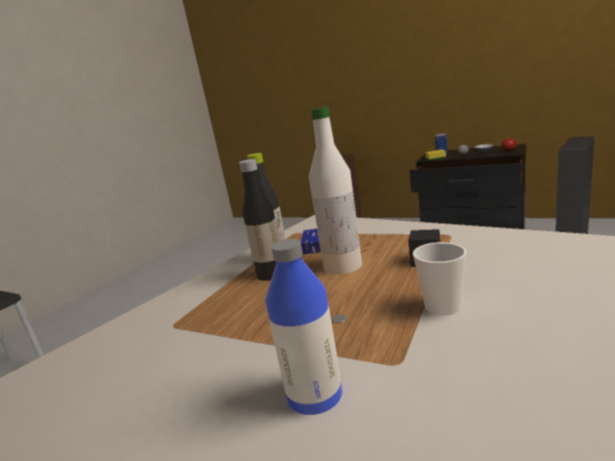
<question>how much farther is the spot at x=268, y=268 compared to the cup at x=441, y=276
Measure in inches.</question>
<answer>8.9 inches.</answer>
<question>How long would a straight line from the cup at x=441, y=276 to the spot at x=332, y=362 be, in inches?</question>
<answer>8.1 inches.</answer>
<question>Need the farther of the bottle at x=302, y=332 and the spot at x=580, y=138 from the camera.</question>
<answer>The spot at x=580, y=138.</answer>
